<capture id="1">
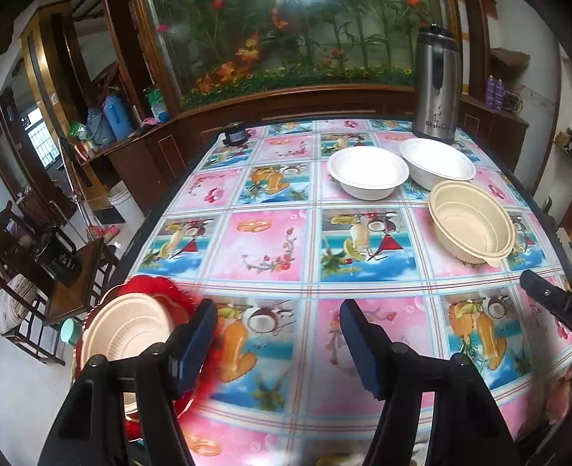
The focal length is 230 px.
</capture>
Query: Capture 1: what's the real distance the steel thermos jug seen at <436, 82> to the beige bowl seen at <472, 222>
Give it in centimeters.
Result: 32.0 centimetres
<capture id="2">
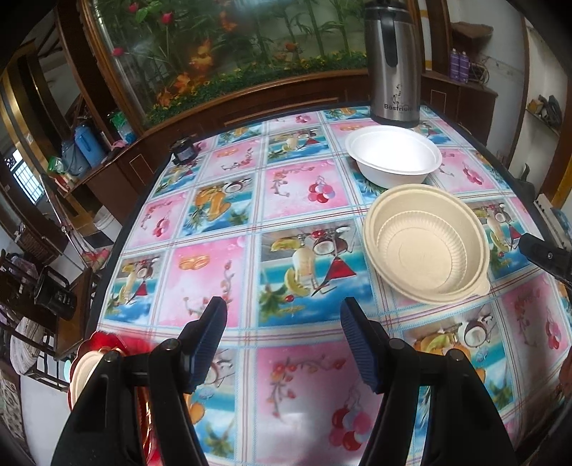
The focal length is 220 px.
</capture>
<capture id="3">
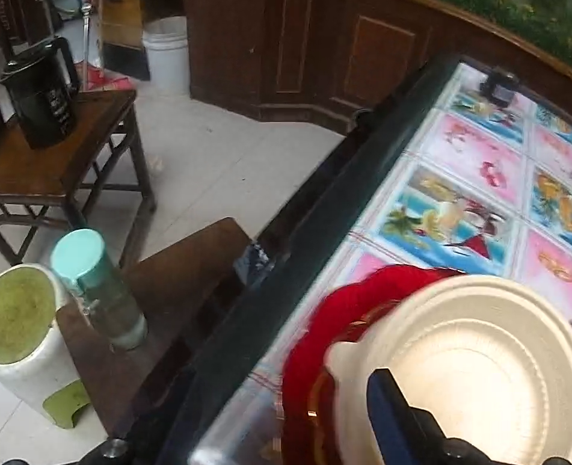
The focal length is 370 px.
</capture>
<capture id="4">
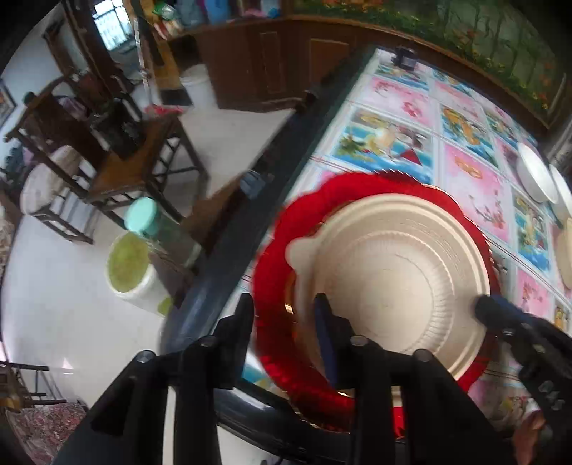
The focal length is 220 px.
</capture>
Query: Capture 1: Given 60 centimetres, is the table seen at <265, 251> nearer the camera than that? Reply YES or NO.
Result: YES
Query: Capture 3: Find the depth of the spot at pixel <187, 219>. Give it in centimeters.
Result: 124.7 centimetres
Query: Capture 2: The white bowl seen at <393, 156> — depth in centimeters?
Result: 31.6 centimetres
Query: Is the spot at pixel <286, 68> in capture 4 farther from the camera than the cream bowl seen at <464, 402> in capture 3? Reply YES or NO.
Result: YES
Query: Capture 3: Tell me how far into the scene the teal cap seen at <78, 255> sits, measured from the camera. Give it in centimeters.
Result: 34.3 centimetres
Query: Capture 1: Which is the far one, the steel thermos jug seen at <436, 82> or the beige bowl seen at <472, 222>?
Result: the steel thermos jug
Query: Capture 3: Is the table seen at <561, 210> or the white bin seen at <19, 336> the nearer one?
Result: the table
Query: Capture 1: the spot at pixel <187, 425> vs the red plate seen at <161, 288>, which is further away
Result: the red plate seen at <161, 288>
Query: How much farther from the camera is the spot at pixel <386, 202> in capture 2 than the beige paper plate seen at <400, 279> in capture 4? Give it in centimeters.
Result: 7.0 centimetres
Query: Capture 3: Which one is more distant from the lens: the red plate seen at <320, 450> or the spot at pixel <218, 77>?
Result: the spot at pixel <218, 77>
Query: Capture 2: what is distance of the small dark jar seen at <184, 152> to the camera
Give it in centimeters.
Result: 48.1 centimetres
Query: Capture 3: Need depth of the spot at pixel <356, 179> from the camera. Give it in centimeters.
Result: 35.6 centimetres
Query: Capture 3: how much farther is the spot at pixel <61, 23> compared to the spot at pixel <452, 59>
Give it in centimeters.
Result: 193.9 centimetres
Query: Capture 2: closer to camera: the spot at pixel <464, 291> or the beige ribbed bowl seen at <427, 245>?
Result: the spot at pixel <464, 291>
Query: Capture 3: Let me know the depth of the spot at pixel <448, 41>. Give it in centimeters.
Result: 111.9 centimetres
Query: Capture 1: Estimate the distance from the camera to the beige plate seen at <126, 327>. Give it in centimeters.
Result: 22.1 centimetres
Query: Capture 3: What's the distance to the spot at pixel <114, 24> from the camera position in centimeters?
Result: 166.3 centimetres
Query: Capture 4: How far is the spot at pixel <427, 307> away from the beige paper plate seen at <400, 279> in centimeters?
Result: 3.3 centimetres
